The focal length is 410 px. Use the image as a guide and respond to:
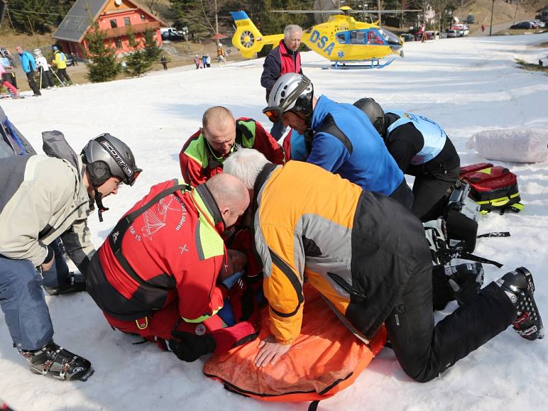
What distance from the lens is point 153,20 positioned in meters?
44.9

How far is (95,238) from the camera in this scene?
4.62 metres

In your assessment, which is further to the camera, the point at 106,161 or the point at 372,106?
the point at 372,106

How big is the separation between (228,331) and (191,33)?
160ft

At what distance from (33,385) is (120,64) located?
21574 millimetres

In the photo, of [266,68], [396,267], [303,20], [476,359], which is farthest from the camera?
[303,20]

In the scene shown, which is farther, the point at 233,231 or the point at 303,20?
the point at 303,20

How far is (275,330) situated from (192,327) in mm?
571

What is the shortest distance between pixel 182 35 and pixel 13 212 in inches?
1930

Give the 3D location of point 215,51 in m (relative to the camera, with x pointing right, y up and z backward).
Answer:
(-5.98, 15.76, -41.44)

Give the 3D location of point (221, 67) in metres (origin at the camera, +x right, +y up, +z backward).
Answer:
(-2.83, 7.46, -21.95)

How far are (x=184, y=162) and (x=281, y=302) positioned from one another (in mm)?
1920

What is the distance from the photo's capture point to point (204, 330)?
102 inches

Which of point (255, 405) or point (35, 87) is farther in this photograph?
point (35, 87)

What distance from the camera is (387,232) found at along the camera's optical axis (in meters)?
2.08

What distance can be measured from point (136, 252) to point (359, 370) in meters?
1.45

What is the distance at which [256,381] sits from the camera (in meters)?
2.39

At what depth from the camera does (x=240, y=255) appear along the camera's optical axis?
2945 mm

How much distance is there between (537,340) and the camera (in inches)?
101

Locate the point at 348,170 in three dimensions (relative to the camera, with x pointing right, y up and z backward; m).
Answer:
(0.58, 0.27, -3.15)

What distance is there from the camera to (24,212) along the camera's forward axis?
7.45 ft

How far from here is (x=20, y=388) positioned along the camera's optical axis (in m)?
2.60

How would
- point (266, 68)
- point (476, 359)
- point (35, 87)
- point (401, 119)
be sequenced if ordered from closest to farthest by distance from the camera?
1. point (476, 359)
2. point (401, 119)
3. point (266, 68)
4. point (35, 87)
